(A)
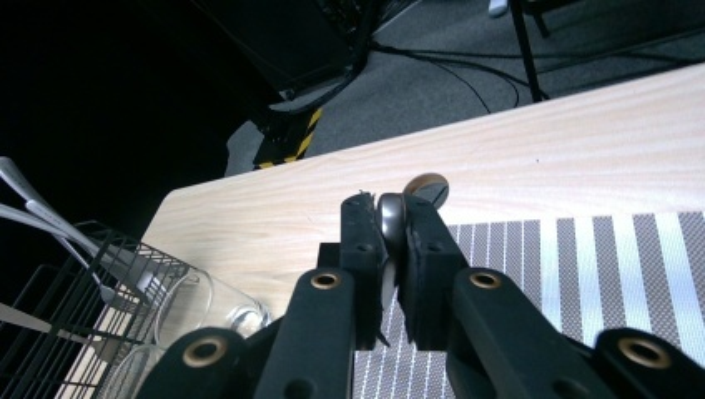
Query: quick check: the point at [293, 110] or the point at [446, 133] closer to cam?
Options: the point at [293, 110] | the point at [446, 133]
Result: the point at [446, 133]
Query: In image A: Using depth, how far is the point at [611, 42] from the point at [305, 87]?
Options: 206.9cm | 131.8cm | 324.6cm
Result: 131.8cm
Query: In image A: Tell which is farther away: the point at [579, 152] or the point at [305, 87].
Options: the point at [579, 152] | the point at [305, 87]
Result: the point at [305, 87]
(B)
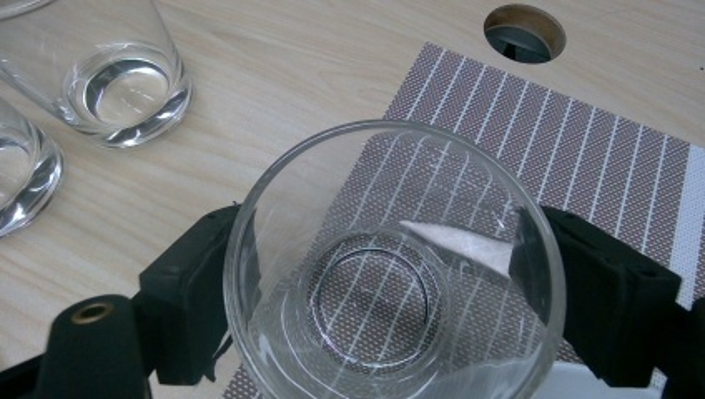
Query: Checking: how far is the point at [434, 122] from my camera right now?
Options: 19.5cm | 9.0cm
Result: 19.5cm
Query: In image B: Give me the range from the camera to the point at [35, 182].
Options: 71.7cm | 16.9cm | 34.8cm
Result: 16.9cm
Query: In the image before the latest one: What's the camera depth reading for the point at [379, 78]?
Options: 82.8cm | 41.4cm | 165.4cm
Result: 165.4cm
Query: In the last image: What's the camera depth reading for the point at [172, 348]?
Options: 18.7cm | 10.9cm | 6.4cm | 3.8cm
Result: 6.4cm
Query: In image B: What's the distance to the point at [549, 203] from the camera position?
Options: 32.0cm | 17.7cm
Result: 17.7cm
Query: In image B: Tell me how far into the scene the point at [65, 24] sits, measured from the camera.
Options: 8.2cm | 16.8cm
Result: 16.8cm
